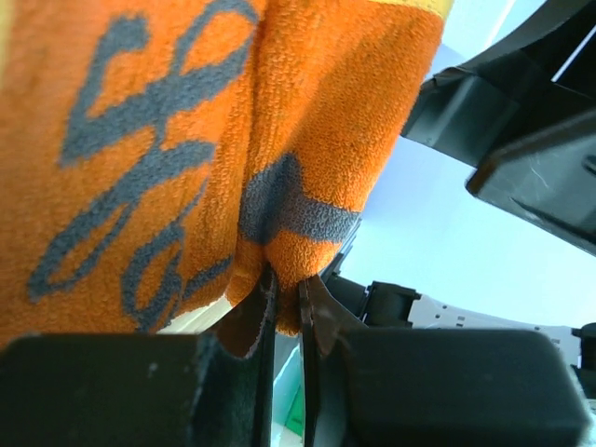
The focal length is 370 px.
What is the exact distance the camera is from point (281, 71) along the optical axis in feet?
0.359

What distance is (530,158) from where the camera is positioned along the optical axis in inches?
4.31

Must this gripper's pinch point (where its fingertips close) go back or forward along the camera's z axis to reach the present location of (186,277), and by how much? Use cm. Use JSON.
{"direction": "back", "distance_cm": 2.7}

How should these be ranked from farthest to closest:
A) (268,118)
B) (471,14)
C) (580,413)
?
(471,14) > (268,118) > (580,413)

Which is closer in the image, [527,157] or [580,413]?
[580,413]

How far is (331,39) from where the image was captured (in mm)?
109

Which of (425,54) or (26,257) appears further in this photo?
(425,54)

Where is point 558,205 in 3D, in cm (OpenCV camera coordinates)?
(9.2, -0.7, 12.8)

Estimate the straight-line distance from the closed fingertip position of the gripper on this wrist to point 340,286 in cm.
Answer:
43.9

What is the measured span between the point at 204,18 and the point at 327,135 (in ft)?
0.175

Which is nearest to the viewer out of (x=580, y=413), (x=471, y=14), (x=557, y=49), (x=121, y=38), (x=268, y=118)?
(x=580, y=413)

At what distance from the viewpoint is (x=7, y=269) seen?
0.219 feet

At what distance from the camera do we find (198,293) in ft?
0.439

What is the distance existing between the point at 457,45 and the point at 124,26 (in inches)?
30.16

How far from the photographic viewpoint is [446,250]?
2.647ft

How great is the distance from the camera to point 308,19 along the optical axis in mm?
102

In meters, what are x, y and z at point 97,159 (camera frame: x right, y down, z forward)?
(-0.041, -0.013, 0.074)

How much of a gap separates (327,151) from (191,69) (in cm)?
5.2

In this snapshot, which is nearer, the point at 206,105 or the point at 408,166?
the point at 206,105

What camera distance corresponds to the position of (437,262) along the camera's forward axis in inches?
32.35

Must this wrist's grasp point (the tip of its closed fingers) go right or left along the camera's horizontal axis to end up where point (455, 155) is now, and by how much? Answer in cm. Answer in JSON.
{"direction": "right", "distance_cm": 8.1}

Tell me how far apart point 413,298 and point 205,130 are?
1.624ft

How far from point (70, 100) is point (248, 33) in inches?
2.09

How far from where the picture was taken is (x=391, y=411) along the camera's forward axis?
30mm

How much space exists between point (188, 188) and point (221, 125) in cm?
2.1

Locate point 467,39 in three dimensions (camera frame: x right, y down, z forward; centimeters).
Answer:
(31.6, -34.8, 67.7)

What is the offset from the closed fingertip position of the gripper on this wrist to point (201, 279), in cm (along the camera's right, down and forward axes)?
(-3.2, 0.1, -1.8)
